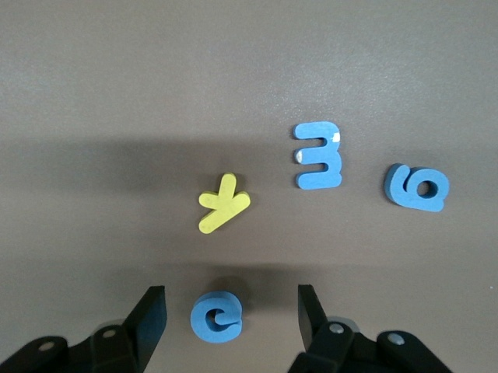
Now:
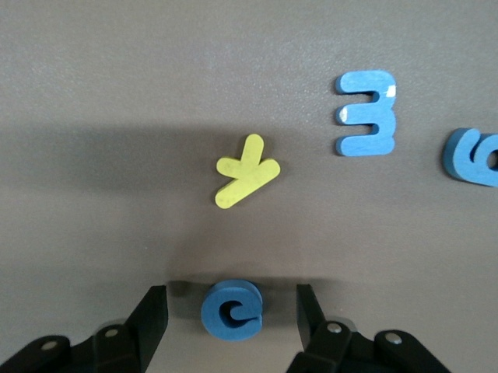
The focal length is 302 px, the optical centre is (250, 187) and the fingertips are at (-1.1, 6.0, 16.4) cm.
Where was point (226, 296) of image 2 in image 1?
[211, 305]
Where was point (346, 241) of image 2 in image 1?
[309, 256]
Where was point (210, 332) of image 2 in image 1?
[198, 335]
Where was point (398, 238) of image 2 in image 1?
[353, 253]
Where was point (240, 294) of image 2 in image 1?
[223, 303]
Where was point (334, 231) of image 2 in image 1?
[299, 249]
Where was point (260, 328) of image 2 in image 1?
[240, 330]
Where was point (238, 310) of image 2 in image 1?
[221, 316]
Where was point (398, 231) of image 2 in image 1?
[352, 248]
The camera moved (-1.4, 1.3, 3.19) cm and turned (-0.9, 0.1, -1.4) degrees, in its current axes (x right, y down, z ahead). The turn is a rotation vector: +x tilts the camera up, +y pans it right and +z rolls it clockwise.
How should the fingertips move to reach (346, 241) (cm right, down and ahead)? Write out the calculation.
Same point in image 1: (309, 256)
Lens distortion: small
With the camera's turn undone = (309, 256) rotated by (0.9, -0.1, 1.4) degrees = (307, 252)
Parallax in x = 307 - 346 = -39 px
Pixels from centre = 307 - 250 = 57 px
Depth = (focal length * move right - pixels from centre * move ahead) / parallax = (302 * (-1.4) - 57 * 3.19) / (-39) = (-422.8 - 181.83) / (-39) = -604.63 / (-39) = 15.5 cm
Right of the camera = (x - centre x) * depth / focal length = (346 - 250) * 15.5 / 302 = 4.9 cm
Down from the camera = (y - centre y) * depth / focal length = (241 - 187) * 15.5 / 302 = 2.8 cm
Offset = (right, down, depth) - fingertips = (4.9, 2.8, 15.5) - (-1.1, 6.0, 16.4) = (6.0, -3.2, -0.9) cm
Between the fingers? no
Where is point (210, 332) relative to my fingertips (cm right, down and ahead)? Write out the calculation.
Same point in image 1: (198, 335)
Lens distortion: small
With the camera's turn undone = (198, 335) rotated by (0.9, -0.1, 1.4) degrees = (194, 328)
Parallax in x = 194 - 210 = -16 px
Pixels from centre = 194 - 250 = -56 px
Depth = (focal length * move right - pixels from centre * move ahead) / parallax = (302 * (-1.4) - (-56) * 3.19) / (-16) = (-422.8 - (-178.64)) / (-16) = -244.16 / (-16) = 15.3 cm
Right of the camera = (x - centre x) * depth / focal length = (210 - 250) * 15.3 / 302 = -2.0 cm
Down from the camera = (y - centre y) * depth / focal length = (332 - 187) * 15.3 / 302 = 7.3 cm
Offset = (right, down, depth) - fingertips = (-2.0, 7.3, 15.3) - (-1.1, 6.0, 16.4) = (-0.9, 1.3, -1.1) cm
Between the fingers? maybe
